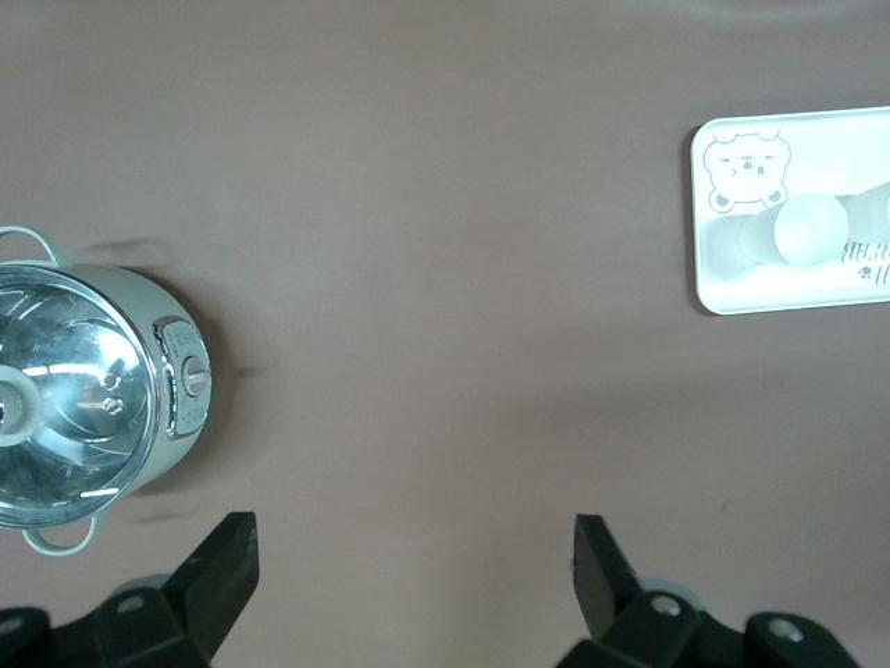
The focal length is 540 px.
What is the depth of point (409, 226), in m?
0.61
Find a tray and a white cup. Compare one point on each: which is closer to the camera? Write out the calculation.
Tray: at (755, 163), depth ~ 61.6 cm
White cup: at (804, 230), depth ~ 53.7 cm
Comparison: 53.7 < 61.6
Answer: white cup
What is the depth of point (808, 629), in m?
0.10
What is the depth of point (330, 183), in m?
0.61
